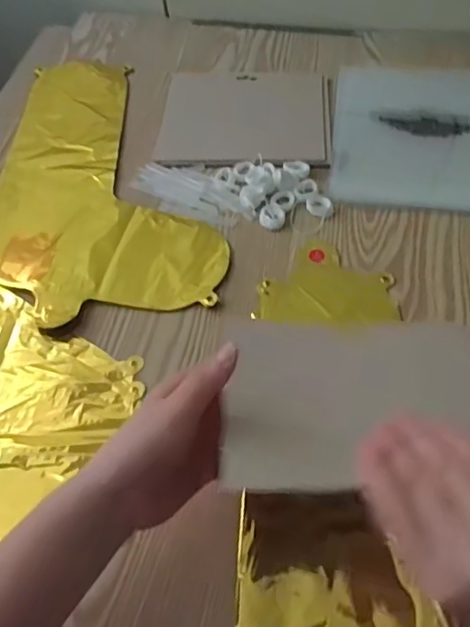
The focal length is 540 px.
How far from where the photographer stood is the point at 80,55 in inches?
29.17

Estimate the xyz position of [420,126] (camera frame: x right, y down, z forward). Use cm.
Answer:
(21.8, -21.9, 59.6)

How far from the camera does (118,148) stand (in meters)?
0.629

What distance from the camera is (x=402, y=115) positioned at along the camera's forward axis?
0.607m

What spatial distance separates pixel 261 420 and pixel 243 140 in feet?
1.121

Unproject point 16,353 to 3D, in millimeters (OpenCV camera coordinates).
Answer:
(-188, 33, 489)

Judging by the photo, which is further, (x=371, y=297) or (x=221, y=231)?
(x=221, y=231)

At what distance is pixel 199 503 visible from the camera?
1.325 feet

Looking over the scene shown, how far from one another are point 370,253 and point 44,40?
1.900 ft

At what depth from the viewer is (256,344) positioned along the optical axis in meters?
0.428

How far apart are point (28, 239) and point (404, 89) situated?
0.469 metres

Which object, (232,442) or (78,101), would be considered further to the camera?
(78,101)

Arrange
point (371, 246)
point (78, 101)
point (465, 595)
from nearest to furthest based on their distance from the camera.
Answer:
point (465, 595), point (371, 246), point (78, 101)

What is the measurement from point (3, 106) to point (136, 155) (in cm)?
20.4

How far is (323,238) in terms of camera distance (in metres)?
0.530

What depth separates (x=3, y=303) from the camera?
1.708 ft

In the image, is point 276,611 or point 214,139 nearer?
point 276,611

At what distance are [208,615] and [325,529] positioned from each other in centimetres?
9.6

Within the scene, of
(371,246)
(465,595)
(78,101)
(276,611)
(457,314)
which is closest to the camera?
(465,595)

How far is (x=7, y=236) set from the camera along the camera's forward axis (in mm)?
561

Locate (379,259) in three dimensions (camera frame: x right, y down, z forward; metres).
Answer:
(0.140, -0.052, 0.509)

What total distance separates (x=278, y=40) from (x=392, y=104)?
0.731ft

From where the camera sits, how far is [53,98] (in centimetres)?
68.6
